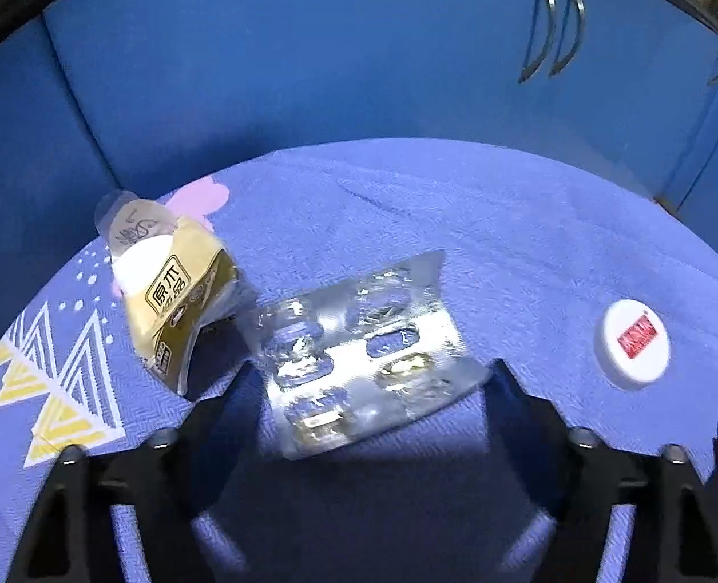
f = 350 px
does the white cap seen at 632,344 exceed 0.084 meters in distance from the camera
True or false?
true

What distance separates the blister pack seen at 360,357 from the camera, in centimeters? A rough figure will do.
12 centimeters

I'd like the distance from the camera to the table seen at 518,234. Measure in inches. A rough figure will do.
6 inches

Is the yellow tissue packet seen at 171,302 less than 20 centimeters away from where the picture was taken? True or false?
true

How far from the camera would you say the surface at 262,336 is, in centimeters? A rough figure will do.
12 centimeters

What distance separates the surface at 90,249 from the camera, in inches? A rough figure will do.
6 inches

